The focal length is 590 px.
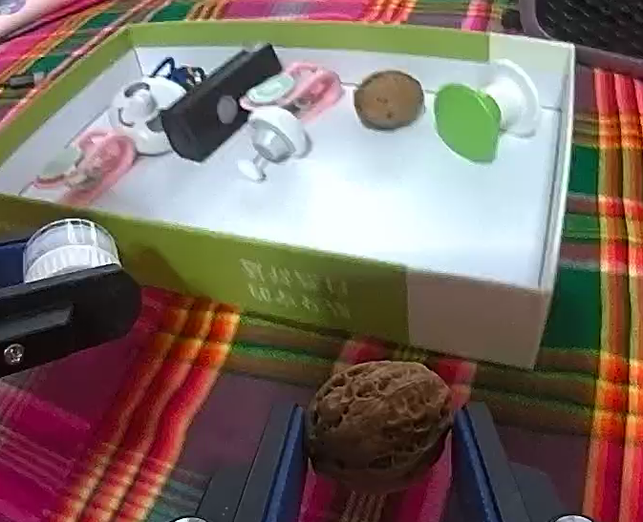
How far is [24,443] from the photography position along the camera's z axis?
167mm

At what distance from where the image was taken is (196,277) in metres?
0.19

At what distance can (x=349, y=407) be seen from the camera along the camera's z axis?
4.28 inches

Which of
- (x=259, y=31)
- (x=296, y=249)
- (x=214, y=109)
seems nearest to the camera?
(x=296, y=249)

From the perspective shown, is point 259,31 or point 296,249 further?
point 259,31

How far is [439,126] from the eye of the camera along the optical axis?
23.3 cm

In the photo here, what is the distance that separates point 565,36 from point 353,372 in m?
0.23

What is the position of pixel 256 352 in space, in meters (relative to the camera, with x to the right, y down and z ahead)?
(-0.020, 0.028, 0.179)

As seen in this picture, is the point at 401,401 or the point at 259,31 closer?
the point at 401,401

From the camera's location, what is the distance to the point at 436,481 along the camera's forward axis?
0.14 meters

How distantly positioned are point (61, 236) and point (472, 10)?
29.7cm

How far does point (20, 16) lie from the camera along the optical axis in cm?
44.8

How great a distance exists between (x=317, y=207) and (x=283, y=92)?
59 mm

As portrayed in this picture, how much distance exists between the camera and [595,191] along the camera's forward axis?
0.688ft

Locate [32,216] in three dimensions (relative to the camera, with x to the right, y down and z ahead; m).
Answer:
(-0.107, -0.017, 0.199)

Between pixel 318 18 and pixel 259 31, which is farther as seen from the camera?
pixel 318 18

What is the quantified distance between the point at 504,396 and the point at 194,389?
92 millimetres

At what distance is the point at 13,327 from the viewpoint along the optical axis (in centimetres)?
11.2

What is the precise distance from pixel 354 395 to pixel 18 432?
12.6cm

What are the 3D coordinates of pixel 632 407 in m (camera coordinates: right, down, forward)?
(0.088, 0.042, 0.146)

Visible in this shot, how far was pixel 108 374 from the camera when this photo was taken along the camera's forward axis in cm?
18.2

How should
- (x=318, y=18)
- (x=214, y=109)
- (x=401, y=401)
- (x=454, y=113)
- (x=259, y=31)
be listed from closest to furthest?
(x=401, y=401) → (x=454, y=113) → (x=214, y=109) → (x=259, y=31) → (x=318, y=18)

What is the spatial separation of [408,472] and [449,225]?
11.5cm
